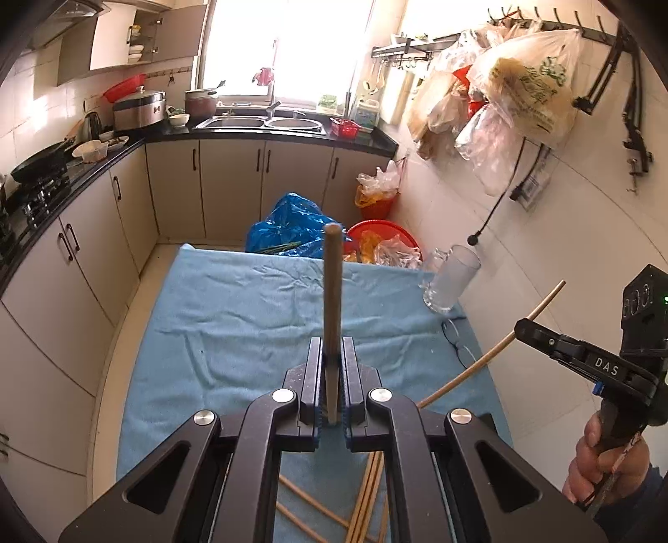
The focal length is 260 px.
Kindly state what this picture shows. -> The picture shows a black gripper holding a wooden stick above a blue-covered table in a kitchen.
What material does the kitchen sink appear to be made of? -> Stainless steel or similar metal
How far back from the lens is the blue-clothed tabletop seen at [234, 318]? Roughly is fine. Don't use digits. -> Forty-five centimetres.
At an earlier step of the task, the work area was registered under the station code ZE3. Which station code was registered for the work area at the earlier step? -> The registered station code was ZE3.
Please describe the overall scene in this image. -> The scene is a kitchen with pale cabinets, dark countertops and a window above a double sink. In the foreground, black gripper jaws hold a wooden stick over a table covered in blue cloth, where further thin sticks and a clear mug are placed. Plastic bags hang from a rack on the right wall, and a hand holds another black device at the right edge.
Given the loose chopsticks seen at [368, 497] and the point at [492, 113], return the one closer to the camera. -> The loose chopsticks seen at [368, 497].
